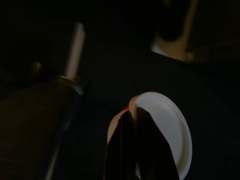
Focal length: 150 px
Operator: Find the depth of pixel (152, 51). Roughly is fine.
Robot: Pixel (152, 51) sits about 581 mm away.
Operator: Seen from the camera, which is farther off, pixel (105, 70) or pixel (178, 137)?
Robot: My answer is pixel (105, 70).
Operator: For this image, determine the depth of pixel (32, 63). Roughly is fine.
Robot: I'd say 534 mm.
